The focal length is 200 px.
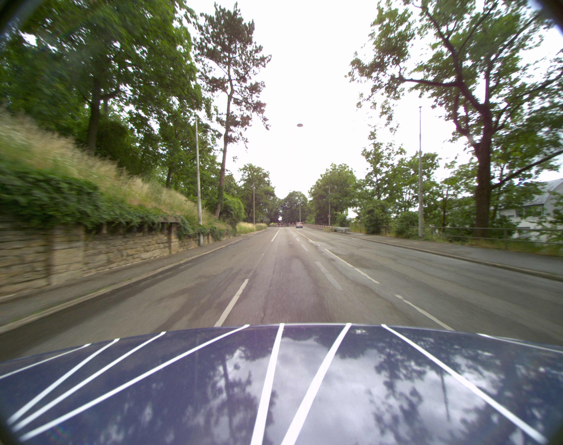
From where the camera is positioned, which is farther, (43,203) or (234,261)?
(234,261)

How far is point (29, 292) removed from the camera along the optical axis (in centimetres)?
449

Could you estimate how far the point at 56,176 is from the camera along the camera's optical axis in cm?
522

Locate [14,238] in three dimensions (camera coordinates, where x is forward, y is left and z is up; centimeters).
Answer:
(435, 590, -30)

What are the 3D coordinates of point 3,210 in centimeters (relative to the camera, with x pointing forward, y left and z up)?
(409, 578, 29)

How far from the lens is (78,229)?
542 cm

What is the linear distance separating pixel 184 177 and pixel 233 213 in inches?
248

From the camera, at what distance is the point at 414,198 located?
28957mm

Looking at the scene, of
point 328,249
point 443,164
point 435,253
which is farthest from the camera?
point 443,164

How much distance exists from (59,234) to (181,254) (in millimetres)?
5904

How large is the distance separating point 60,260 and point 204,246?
8658 mm

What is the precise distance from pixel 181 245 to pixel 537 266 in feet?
48.2

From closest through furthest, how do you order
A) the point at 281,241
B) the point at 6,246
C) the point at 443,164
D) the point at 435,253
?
the point at 6,246 → the point at 435,253 → the point at 281,241 → the point at 443,164

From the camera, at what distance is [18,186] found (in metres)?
4.16

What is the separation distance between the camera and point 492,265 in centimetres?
676

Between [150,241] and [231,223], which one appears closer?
[150,241]

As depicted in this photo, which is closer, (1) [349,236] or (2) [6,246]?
(2) [6,246]

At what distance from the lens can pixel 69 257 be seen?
17.2ft

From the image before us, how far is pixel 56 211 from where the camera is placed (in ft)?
15.7

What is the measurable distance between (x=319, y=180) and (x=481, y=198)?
4208 cm

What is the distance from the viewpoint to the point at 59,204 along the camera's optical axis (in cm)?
487

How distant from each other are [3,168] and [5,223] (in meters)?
1.15

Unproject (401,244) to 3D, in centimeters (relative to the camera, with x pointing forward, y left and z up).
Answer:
(1264, -761, -127)
